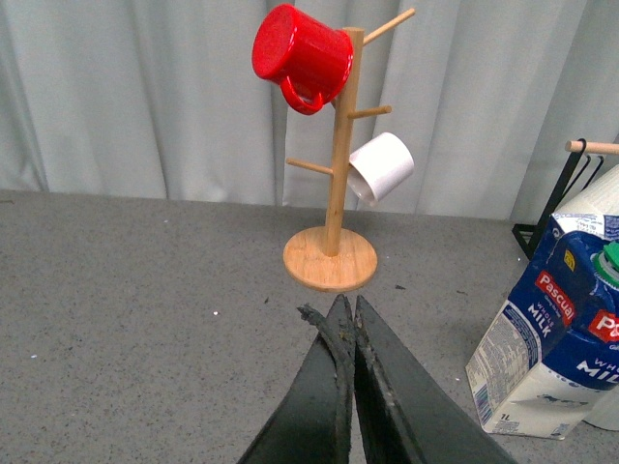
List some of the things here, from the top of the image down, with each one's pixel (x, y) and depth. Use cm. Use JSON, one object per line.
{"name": "red mug", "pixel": [310, 61], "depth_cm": 33.9}
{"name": "white mug", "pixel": [383, 162], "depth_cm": 45.6}
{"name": "white paper roll", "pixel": [602, 196], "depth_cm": 46.3}
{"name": "black metal rack", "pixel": [527, 236], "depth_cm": 62.0}
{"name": "wooden mug rack", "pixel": [330, 257], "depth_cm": 53.2}
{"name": "blue and white carton", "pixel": [550, 352], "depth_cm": 28.1}

